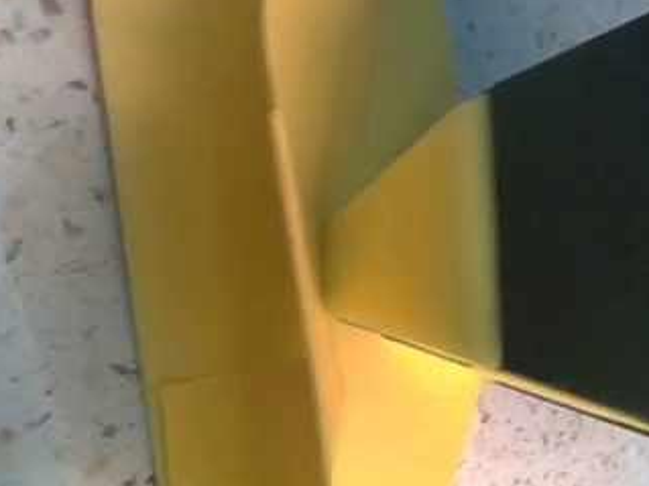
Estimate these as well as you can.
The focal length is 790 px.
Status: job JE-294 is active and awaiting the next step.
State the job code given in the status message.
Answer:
JE-294
What's the z-distance of the paper at pixel x=200, y=127 from the camera (cm)? Answer in a sentence.
Answer:
The photo places the paper at pixel x=200, y=127 at a depth of 13.7 centimeters.
Next, the distance between point x=536, y=47 and the paper at pixel x=200, y=127. Give it in cm. Answer in a sentence.
Answer:
Measured point to point, point x=536, y=47 and the paper at pixel x=200, y=127 are 12.2 centimeters apart.
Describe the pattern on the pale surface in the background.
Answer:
It is off-white with scattered grey and brownish speckles, like terrazzo.
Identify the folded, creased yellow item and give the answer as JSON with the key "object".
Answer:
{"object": "folded sheet of yellow paper or thin card"}
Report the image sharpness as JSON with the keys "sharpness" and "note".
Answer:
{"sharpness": "soft", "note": "the picture looks slightly blurry overall"}
